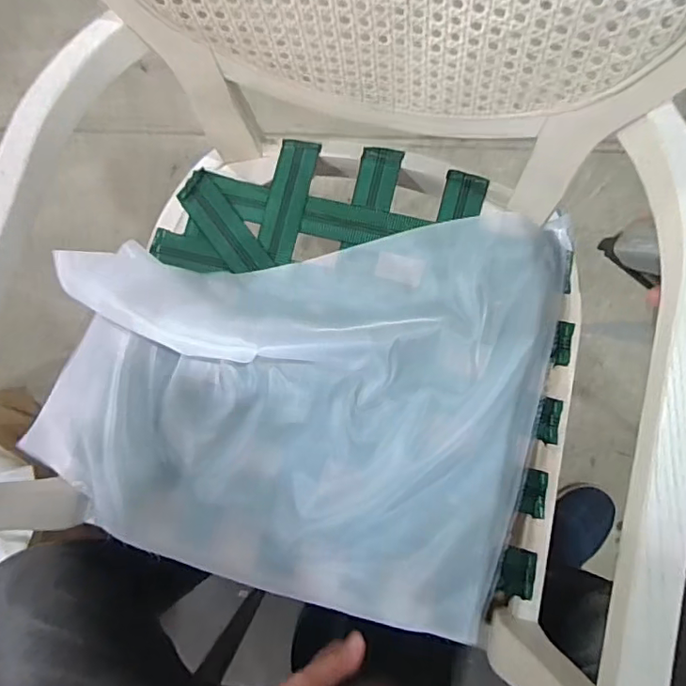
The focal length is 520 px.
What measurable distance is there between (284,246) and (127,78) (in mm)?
704

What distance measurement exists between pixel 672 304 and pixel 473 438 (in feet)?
0.756

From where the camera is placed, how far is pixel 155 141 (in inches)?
43.91

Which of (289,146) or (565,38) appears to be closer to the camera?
(565,38)

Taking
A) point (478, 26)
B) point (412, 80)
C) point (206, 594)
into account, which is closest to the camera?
point (478, 26)

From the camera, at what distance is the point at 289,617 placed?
0.989 metres

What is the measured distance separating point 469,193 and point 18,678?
0.615 metres

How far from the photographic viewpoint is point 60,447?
0.579 m

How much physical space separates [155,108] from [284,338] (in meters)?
0.831

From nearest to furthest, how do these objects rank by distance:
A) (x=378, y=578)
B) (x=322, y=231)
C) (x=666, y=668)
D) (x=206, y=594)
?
(x=666, y=668)
(x=378, y=578)
(x=322, y=231)
(x=206, y=594)

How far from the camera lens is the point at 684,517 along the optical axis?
1.064ft

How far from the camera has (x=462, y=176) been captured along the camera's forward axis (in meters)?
0.562

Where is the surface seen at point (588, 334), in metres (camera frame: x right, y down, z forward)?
(0.444, -0.015, 0.939)

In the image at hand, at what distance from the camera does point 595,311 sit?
93.2 centimetres

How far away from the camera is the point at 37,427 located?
59.8 centimetres

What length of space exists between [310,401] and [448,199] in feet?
0.857

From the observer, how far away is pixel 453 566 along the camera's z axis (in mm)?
511

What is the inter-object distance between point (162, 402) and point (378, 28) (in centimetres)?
41.1

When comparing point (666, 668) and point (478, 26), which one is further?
point (478, 26)

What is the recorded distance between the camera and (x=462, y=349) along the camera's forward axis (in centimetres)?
51.8

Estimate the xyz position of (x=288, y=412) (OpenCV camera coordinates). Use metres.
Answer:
(-0.056, 0.072, 0.545)

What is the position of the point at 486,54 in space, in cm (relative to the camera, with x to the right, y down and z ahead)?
(10.3, -20.7, 37.6)

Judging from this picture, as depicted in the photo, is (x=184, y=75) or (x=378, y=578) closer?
(x=184, y=75)
